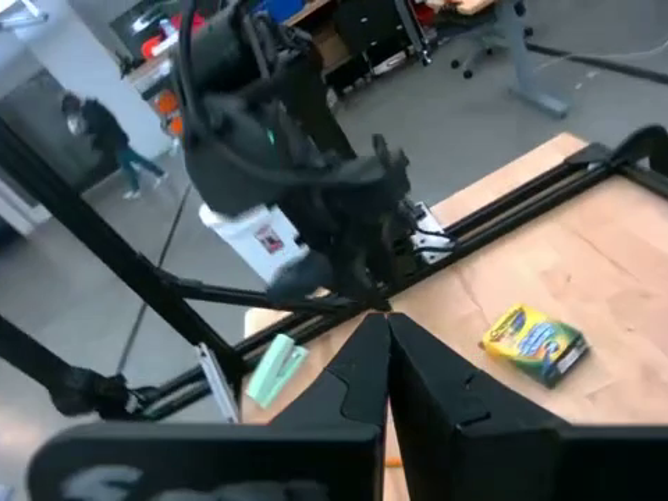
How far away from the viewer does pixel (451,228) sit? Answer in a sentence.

The estimated depth of pixel (451,228) from the camera is 30.8 inches.

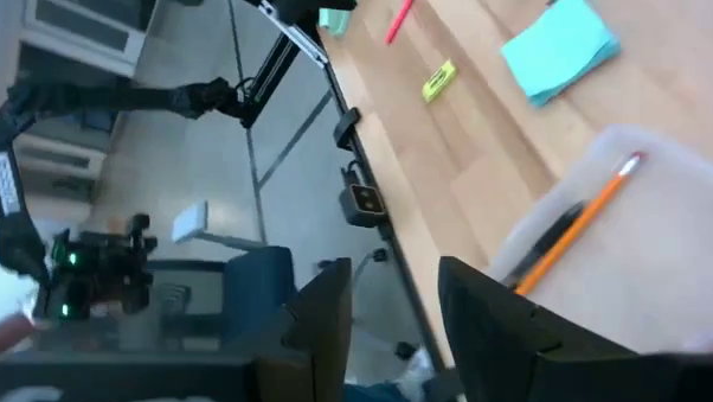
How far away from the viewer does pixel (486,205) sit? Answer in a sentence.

The estimated depth of pixel (486,205) from the camera is 14.9 inches.

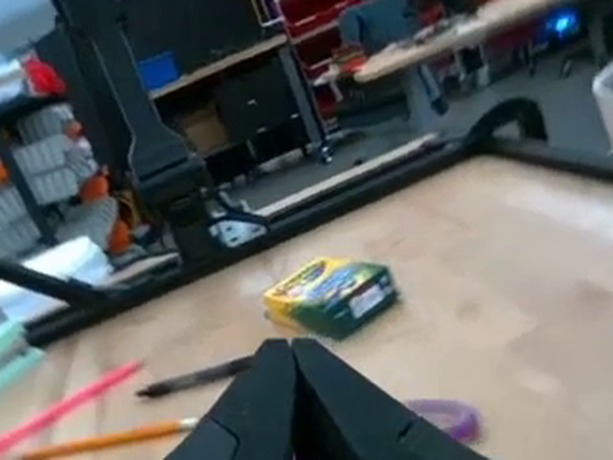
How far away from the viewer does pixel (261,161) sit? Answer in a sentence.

The estimated depth of pixel (261,161) from the camera is 192.2 inches.

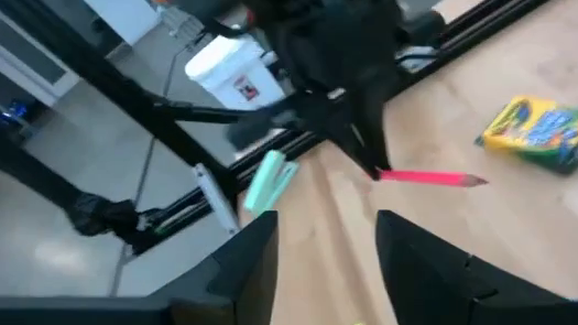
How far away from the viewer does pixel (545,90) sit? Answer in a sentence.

The estimated depth of pixel (545,90) from the camera is 18.1 inches.

